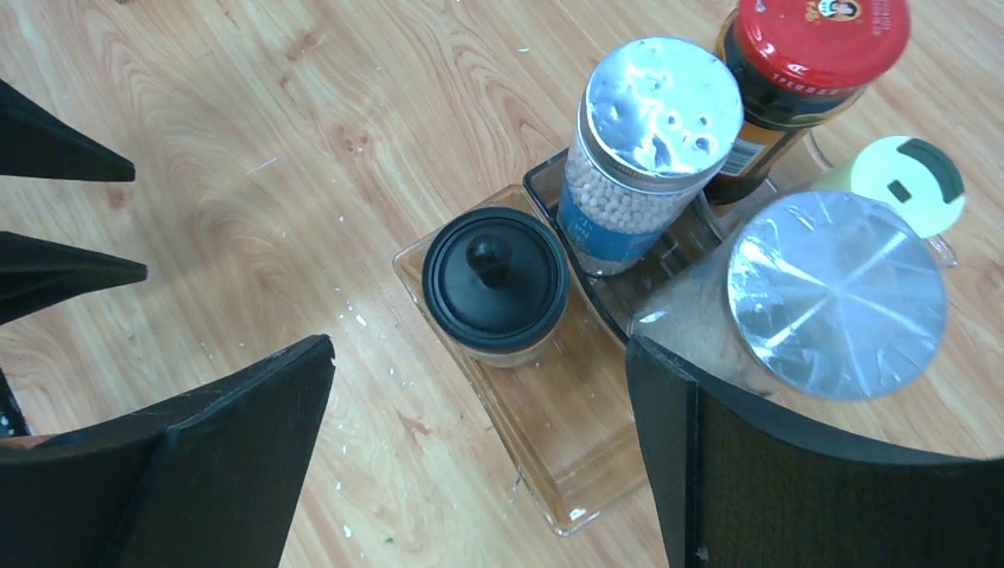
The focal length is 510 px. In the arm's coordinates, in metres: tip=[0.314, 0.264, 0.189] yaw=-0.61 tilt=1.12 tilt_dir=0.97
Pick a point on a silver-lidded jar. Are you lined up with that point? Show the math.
Silver-lidded jar: at (660, 107)
Where the gripper would land if lowered vertically: (493, 382)
Gap right in the image ~ 0.063 m
Gap up in the image ~ 0.086 m
Image right, in the arm's axes = (cos(yaw), sin(yaw)) = (cos(-0.61), sin(-0.61)) = (0.820, -0.573)
Image up, in the arm's axes = (-sin(yaw), cos(yaw)) = (0.573, 0.820)
Move = gap right * image right + gap up * image up = 0.063 * (0.820, -0.573) + 0.086 * (0.573, 0.820) = (0.101, 0.034) m
Goal = tip + move = (0.314, 0.264) + (0.101, 0.034) = (0.415, 0.298) m
Length of the move = sqrt(0.101**2 + 0.034**2) = 0.107 m
Lined up (within 0.02 m)? 0.107 >= 0.02, so no
